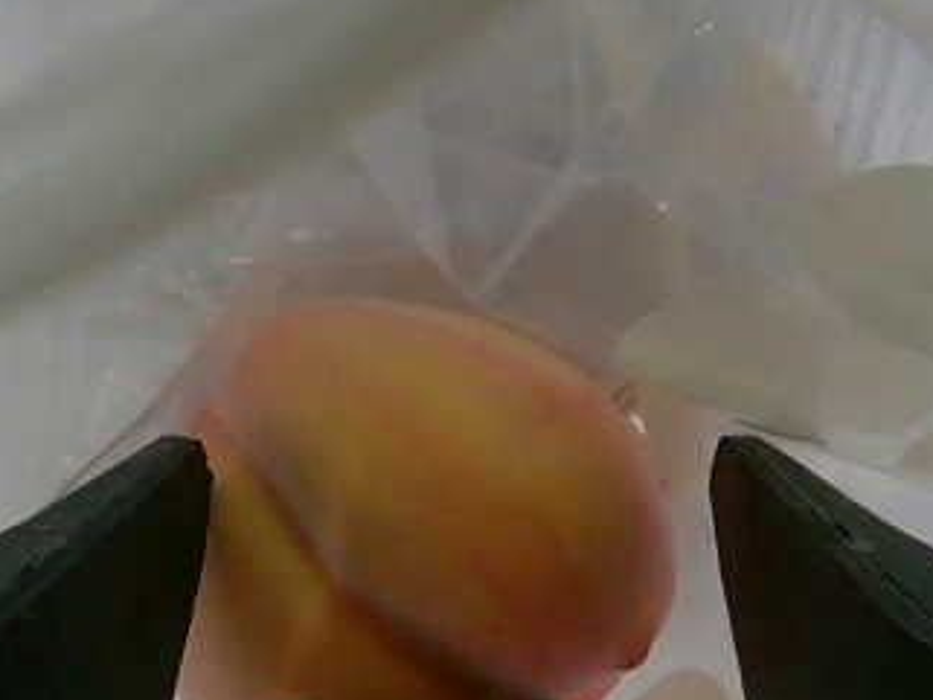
Straight-line distance, gripper fingertips to the orange-red fruit (cm)?
Answer: 1.9 cm
